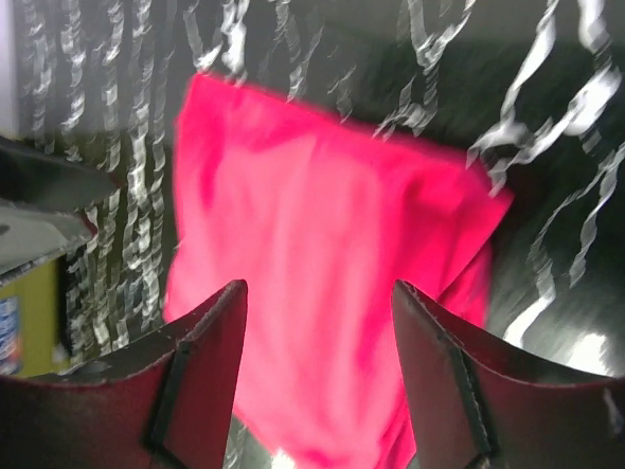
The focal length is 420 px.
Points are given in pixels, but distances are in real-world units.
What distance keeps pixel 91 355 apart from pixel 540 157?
0.576 meters

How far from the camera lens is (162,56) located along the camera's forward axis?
34.7 cm

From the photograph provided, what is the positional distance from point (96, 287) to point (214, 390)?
18.35 inches

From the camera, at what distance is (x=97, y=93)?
1.440 feet

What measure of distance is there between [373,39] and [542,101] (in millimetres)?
91

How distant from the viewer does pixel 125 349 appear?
0.087 m

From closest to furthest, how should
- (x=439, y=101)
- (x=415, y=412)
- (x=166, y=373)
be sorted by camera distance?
(x=166, y=373), (x=415, y=412), (x=439, y=101)

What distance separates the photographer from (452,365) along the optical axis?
3.18 inches

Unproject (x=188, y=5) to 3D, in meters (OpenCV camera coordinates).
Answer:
(-0.095, -0.174, 0.316)

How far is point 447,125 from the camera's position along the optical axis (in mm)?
192

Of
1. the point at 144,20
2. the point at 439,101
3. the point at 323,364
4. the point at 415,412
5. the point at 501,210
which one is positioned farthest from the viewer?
the point at 144,20

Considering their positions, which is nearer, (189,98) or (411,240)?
(411,240)

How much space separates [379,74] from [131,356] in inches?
7.21

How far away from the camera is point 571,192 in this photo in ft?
0.530

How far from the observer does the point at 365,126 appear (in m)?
0.223

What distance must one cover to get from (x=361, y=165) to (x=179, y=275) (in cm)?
19.1

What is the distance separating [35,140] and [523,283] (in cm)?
65.4

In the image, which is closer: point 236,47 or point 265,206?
point 265,206

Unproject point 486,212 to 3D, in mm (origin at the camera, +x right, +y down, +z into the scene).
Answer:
(68, -9, 160)

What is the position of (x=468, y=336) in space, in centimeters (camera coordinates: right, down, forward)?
(3.5, 2.3, 9.2)

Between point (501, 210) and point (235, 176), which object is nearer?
point (501, 210)

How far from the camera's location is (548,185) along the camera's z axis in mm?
167

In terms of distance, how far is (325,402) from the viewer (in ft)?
0.726
